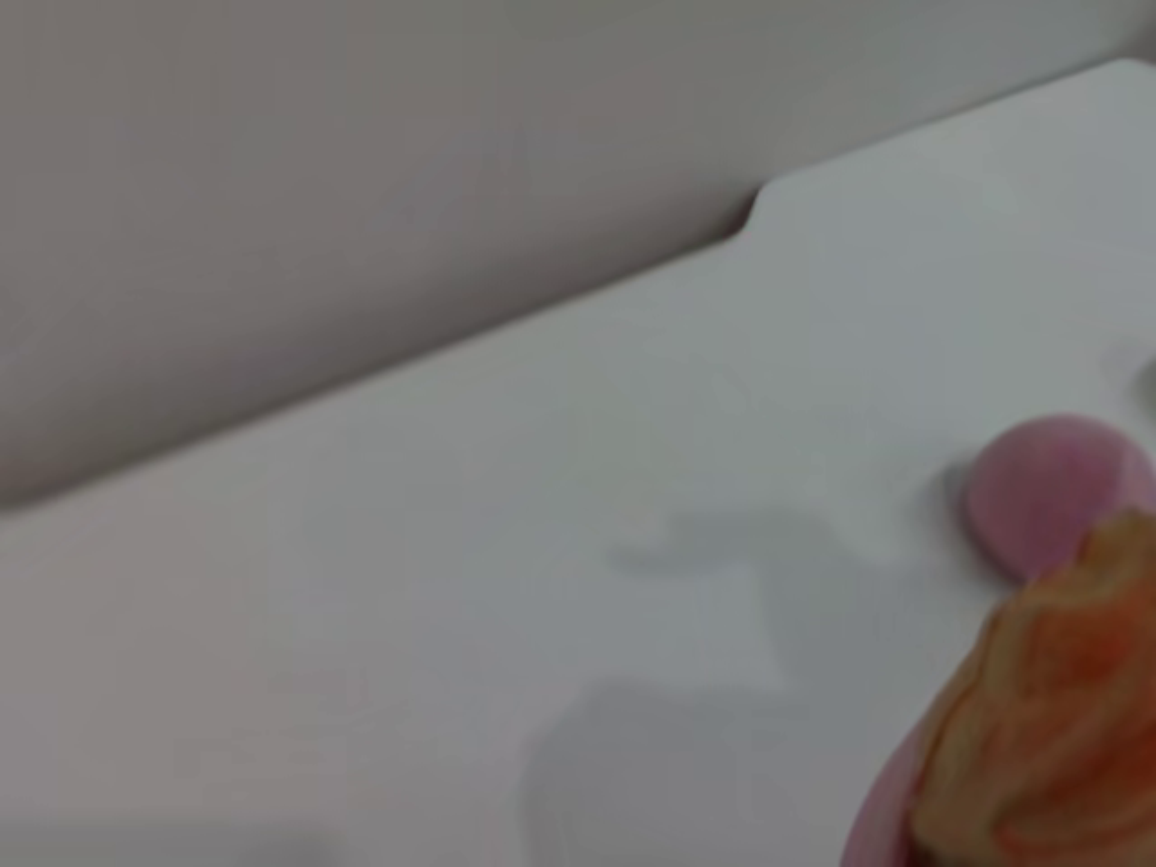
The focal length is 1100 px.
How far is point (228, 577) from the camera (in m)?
0.32
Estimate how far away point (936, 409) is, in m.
0.43
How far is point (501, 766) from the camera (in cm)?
29.5
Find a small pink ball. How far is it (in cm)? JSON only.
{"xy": [1057, 474], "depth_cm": 36.7}
